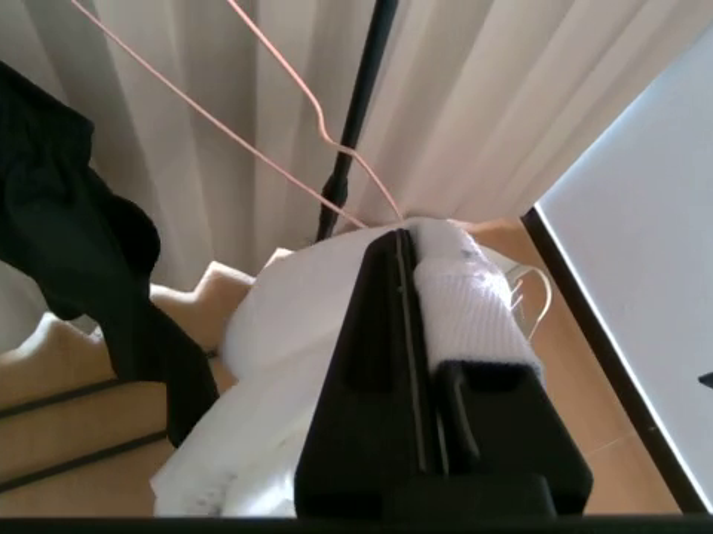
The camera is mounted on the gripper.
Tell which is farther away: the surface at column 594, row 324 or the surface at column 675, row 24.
surface at column 594, row 324
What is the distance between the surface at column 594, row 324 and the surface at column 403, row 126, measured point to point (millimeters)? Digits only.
982
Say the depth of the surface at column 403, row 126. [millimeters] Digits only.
1078
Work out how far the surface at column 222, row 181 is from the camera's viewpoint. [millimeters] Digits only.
1032
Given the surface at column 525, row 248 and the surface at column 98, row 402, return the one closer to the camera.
surface at column 98, row 402
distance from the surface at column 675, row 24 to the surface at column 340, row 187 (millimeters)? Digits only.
891
